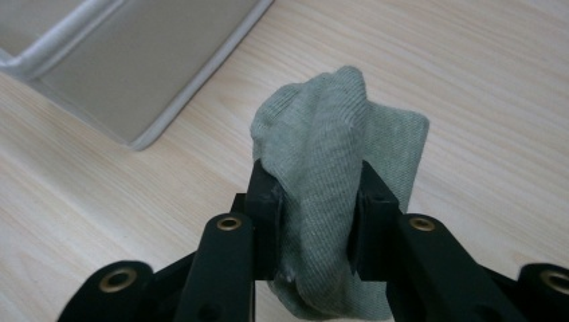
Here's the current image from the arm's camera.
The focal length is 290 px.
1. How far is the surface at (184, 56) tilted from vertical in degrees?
0 degrees.
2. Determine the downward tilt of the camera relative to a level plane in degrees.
70 degrees.
